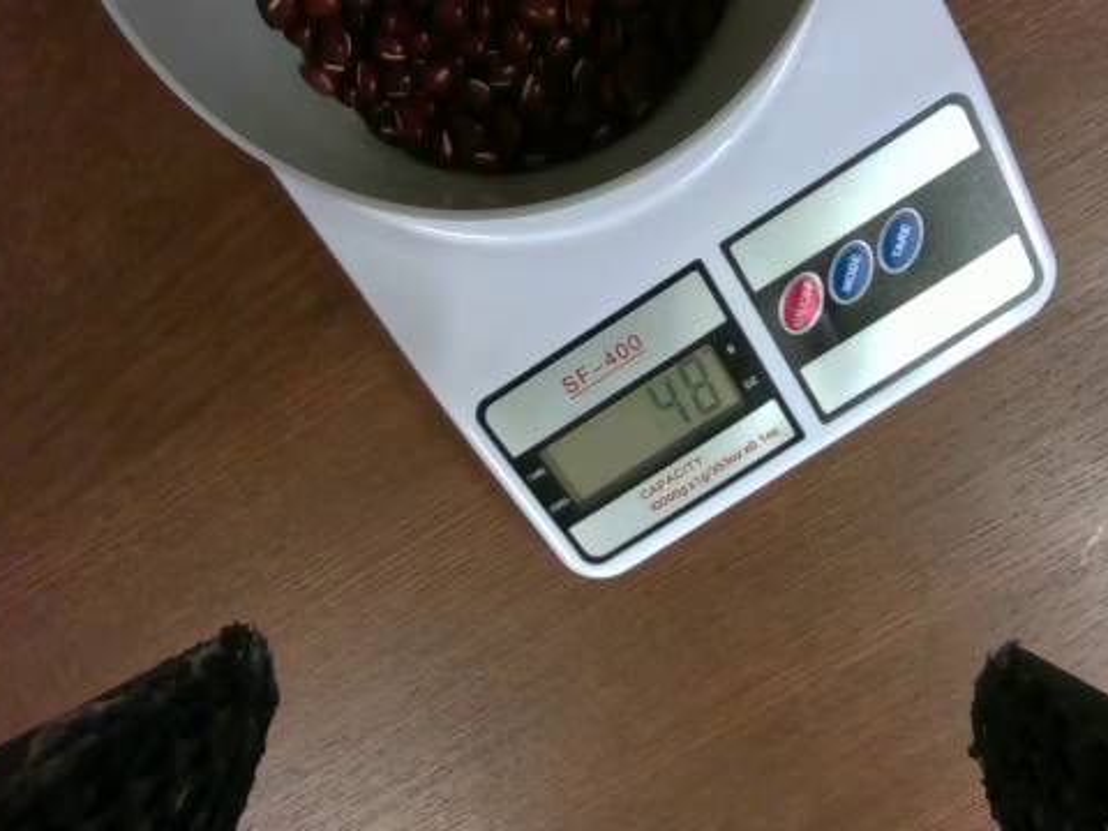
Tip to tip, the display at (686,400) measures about 5.2 centimeters.
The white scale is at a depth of 18.9 centimeters.
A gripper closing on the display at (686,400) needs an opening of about 1.8 centimeters.
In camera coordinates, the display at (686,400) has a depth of 19.5 centimeters.
